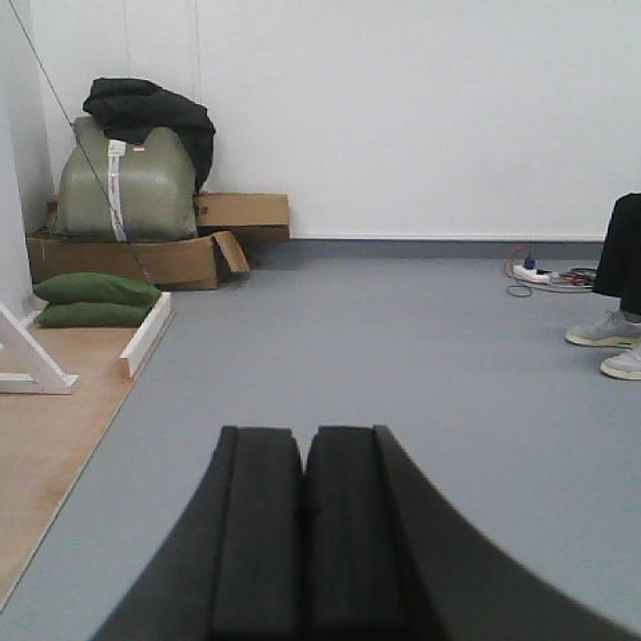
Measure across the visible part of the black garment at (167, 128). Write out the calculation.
Real size ≈ 62.1 cm
Opposite edges: (92, 83), (211, 155)
Size in the image = √((211 - 92)² + (155 - 83)²) = 139 px
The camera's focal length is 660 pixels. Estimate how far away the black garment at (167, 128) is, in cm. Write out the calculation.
Depth = focal length × real size / size in the image = 660 × 62.1 / 139 = 294.9 cm
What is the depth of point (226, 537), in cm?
9.5
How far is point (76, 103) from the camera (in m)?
3.306
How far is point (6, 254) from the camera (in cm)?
241.7
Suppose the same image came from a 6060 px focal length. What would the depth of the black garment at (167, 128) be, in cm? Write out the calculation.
Depth = focal length × real size / size in the image = 6060 × 62.1 / 139 = 2707.4 cm
